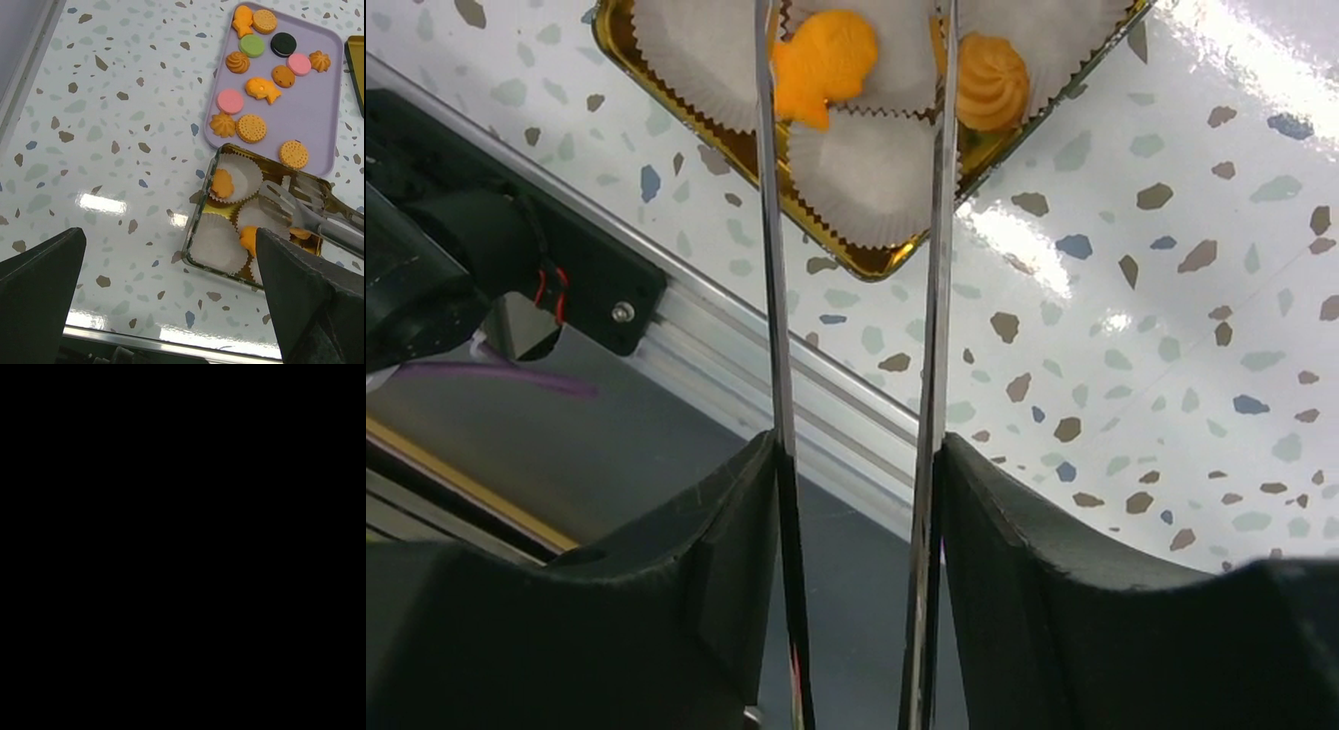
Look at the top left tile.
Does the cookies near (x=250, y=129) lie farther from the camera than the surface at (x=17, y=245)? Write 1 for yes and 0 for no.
1
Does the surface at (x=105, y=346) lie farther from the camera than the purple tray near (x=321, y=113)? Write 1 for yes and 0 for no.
0
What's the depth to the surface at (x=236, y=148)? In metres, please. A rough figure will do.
Roughly 0.42 m.
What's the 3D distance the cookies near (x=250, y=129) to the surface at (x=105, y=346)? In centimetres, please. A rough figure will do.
Looks like 36 cm.
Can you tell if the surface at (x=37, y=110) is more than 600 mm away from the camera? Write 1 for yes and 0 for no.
0
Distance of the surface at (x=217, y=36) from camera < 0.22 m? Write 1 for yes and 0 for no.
0
